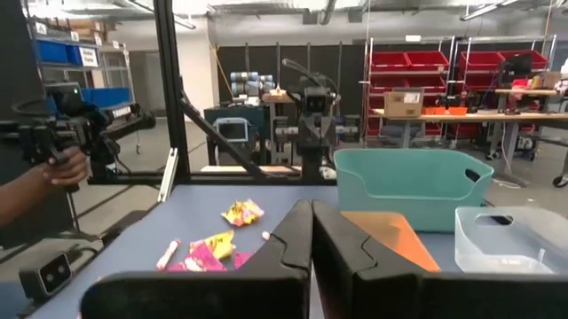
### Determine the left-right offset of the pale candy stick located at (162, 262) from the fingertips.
left 20.0 centimeters

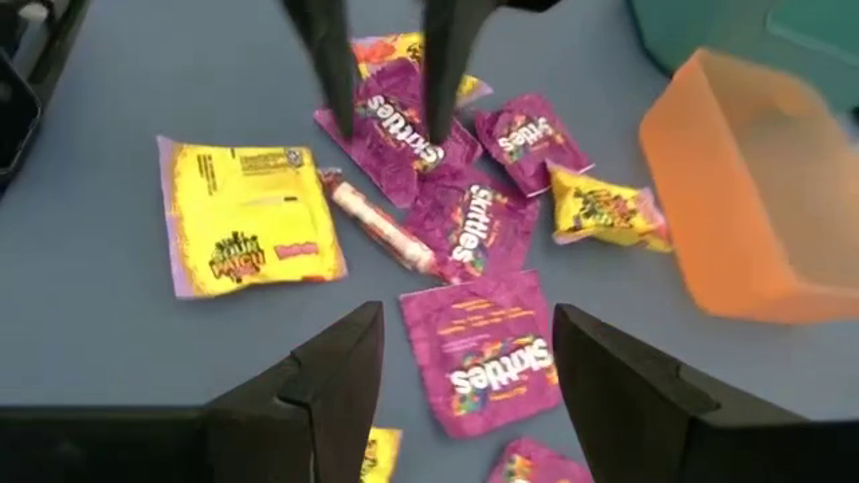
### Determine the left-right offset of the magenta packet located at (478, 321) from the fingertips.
right 1.3 centimeters

